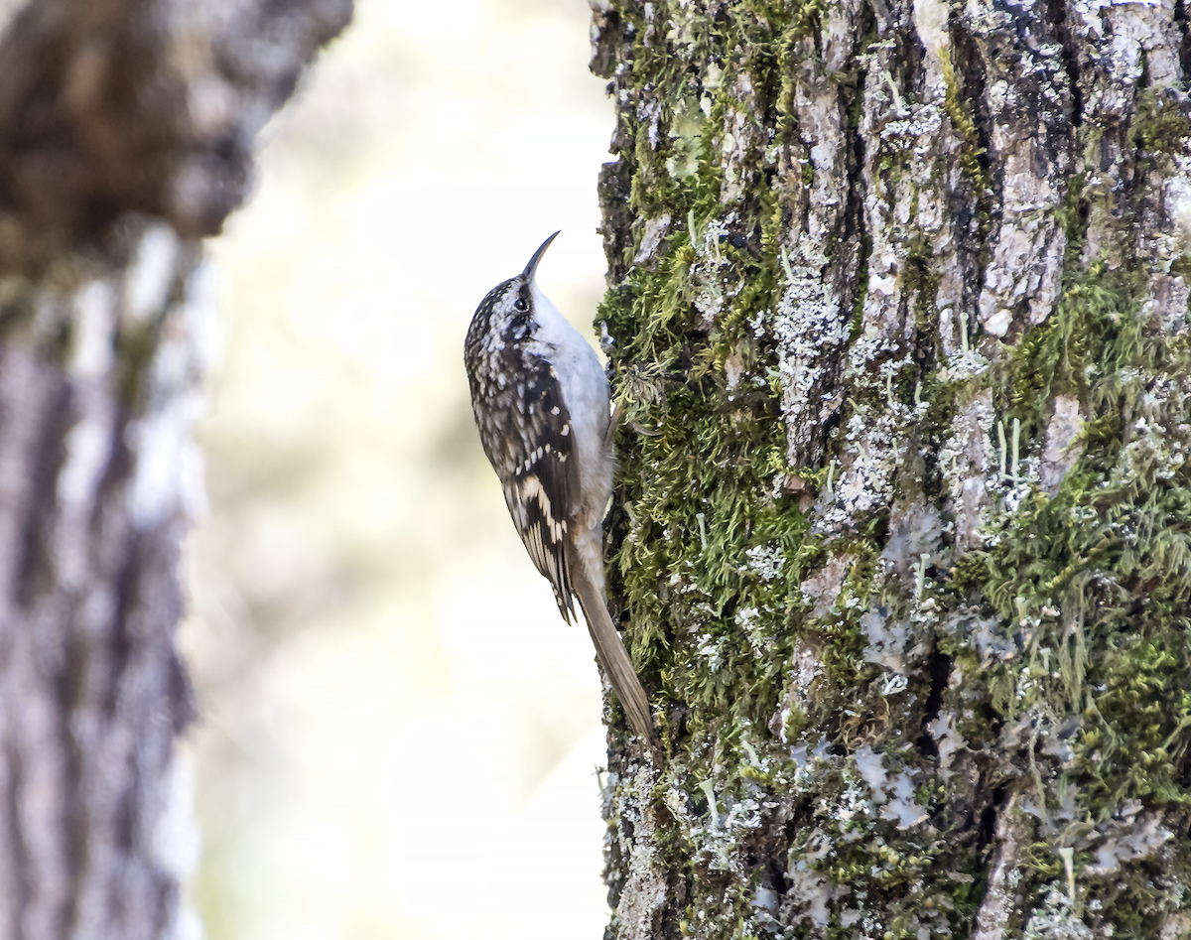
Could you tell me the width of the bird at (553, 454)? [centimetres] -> roughly 2.8 centimetres
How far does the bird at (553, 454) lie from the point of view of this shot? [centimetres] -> roughly 38.2 centimetres
